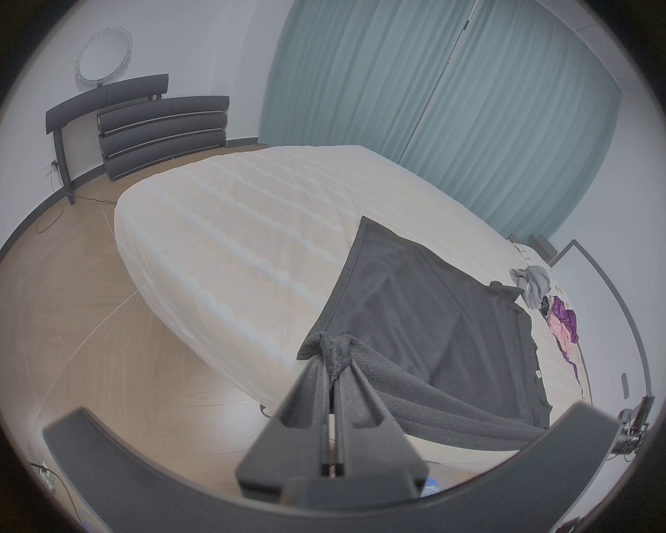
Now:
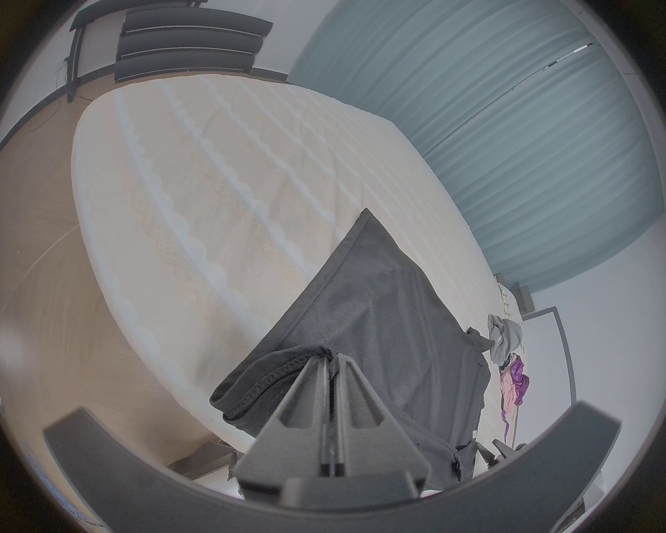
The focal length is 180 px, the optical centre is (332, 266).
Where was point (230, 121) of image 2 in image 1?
[248, 187]
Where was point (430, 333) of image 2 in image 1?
[450, 289]
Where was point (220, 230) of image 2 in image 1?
[275, 251]
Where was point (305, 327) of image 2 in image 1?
[349, 294]
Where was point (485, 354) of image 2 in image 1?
[518, 302]
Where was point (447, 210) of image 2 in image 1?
[435, 198]
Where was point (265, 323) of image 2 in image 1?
[322, 298]
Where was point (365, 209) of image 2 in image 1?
[363, 217]
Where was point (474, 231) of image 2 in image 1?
[471, 207]
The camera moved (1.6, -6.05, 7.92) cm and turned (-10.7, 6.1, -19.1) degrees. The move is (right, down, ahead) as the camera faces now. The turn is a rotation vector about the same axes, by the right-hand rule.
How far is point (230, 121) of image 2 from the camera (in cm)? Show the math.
In image 1: (248, 187)
Lens distortion: too large to triangulate
Depth ≈ 19.7 cm
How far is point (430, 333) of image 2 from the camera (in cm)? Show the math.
In image 1: (450, 289)
Lens distortion: too large to triangulate
Depth ≈ 27.4 cm
